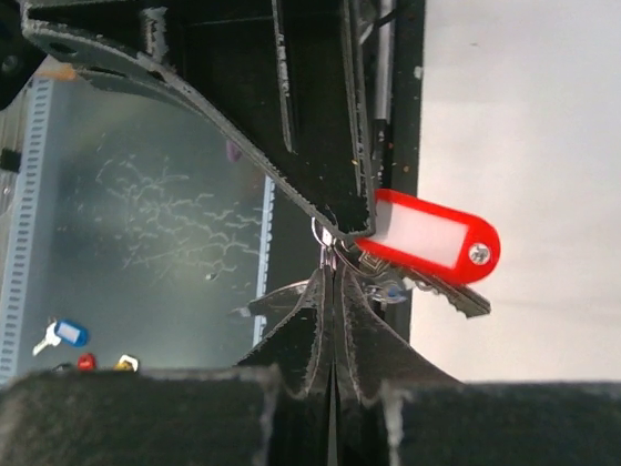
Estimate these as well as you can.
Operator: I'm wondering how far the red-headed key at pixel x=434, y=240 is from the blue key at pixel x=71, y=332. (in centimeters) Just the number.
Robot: 56.6
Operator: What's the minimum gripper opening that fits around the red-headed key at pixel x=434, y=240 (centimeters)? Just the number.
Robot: 2.1
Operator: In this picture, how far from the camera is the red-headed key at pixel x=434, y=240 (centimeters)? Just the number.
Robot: 14.9
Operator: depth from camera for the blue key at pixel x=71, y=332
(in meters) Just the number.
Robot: 0.574
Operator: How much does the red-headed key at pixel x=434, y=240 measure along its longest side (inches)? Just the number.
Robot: 1.6
